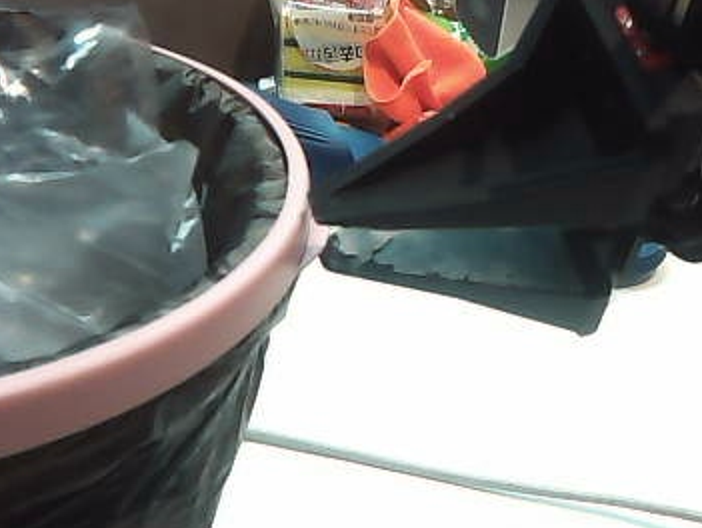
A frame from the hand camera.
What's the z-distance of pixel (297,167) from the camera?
About 251 mm.
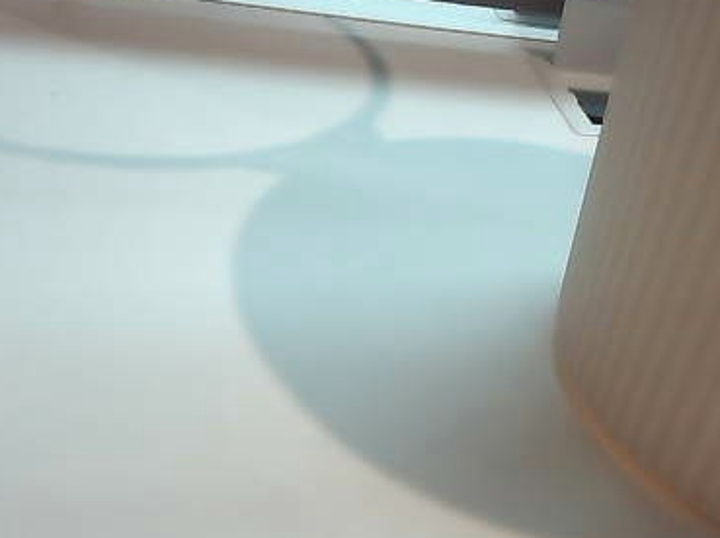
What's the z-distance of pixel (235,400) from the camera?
About 297 mm.
